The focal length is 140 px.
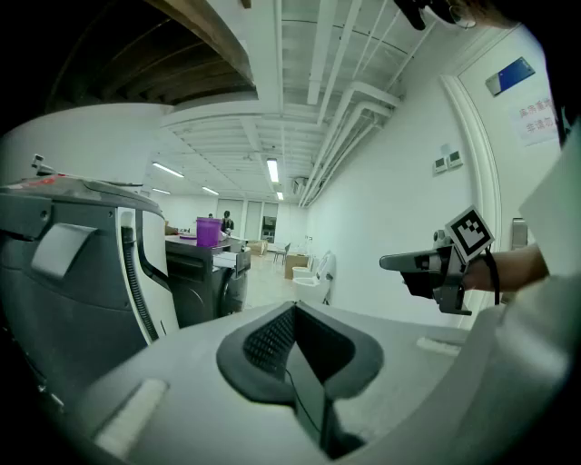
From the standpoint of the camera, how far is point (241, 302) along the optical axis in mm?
1170

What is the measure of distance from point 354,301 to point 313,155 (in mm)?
2766

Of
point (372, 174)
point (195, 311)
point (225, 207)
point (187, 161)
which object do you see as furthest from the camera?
point (225, 207)

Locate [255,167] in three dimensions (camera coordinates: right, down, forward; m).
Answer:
(-0.996, -1.854, 3.539)

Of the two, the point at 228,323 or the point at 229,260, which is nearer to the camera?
the point at 228,323

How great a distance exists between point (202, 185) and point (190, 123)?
10.025 feet

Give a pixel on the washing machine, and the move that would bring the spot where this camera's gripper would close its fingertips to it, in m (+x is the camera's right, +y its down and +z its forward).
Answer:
[204, 291], offset (-0.503, 0.279, 0.565)

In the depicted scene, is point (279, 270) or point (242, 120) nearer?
point (242, 120)

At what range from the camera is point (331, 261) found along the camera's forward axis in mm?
2285

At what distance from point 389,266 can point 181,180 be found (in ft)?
19.160

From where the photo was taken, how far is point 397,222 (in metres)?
0.974

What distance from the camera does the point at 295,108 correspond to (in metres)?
1.435

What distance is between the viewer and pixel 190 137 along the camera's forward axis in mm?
2067

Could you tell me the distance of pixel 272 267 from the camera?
4.310 meters

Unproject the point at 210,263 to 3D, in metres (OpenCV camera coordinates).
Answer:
(-0.445, 0.164, 0.680)

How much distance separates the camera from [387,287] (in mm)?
993

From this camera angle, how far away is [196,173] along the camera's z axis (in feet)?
12.302

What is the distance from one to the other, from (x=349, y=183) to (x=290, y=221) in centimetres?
312.5
